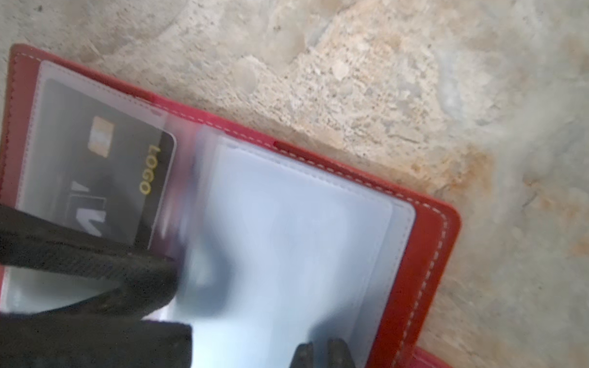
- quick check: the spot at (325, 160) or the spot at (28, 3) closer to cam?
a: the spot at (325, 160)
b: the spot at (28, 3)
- a
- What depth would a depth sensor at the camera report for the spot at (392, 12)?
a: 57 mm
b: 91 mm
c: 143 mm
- b
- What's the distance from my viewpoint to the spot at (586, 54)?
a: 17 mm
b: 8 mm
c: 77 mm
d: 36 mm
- c
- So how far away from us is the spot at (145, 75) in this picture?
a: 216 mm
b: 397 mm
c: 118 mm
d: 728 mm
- c
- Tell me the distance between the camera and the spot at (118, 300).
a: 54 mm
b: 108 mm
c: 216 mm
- b
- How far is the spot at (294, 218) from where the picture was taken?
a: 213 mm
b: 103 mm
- b
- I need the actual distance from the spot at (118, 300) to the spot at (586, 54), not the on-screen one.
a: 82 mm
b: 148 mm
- b
